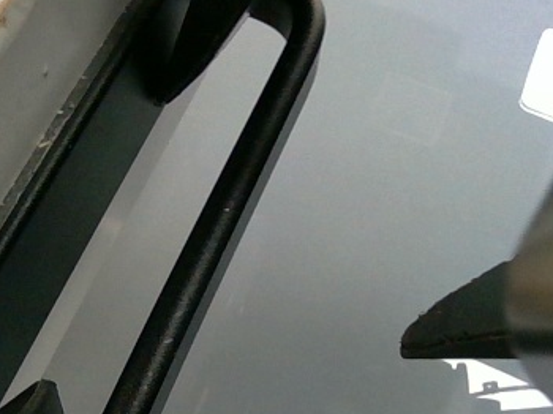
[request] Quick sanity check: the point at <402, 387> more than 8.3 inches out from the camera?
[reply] yes
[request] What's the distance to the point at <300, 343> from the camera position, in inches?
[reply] Looks like 10.7 inches.
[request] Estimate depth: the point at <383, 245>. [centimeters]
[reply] Maybe 29.8 centimeters.
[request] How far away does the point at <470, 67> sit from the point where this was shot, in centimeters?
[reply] The depth is 35.2 centimeters.
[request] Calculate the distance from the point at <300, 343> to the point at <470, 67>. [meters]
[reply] They're about 0.182 meters apart.
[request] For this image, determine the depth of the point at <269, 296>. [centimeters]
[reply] 28.2 centimeters from the camera.
